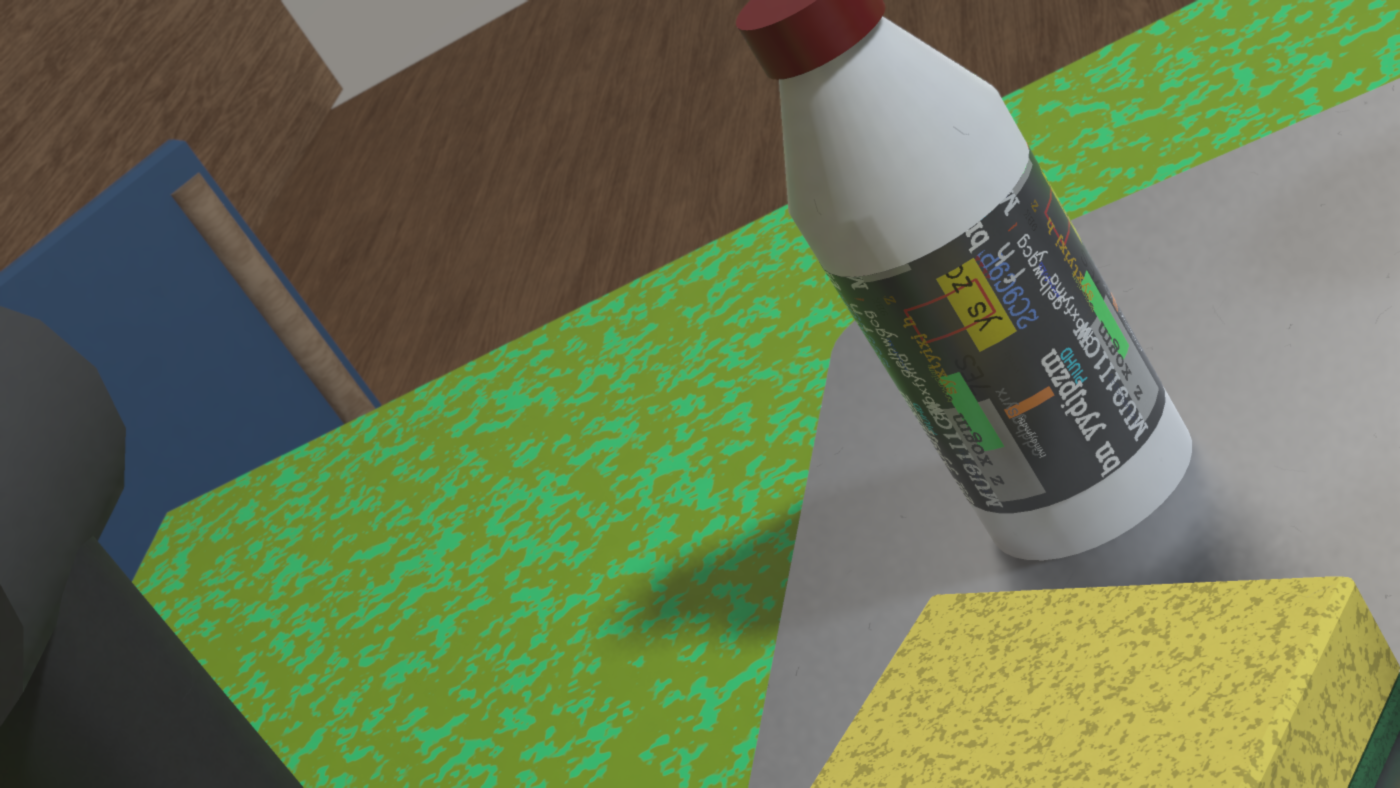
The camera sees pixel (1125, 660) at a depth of 44 centimetres.
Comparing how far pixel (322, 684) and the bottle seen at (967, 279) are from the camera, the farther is pixel (322, 684).
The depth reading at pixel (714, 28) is 422 centimetres.
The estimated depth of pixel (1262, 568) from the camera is 49 centimetres.
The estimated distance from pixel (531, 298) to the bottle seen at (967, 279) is 312 centimetres.
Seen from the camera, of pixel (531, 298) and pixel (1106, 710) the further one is pixel (531, 298).
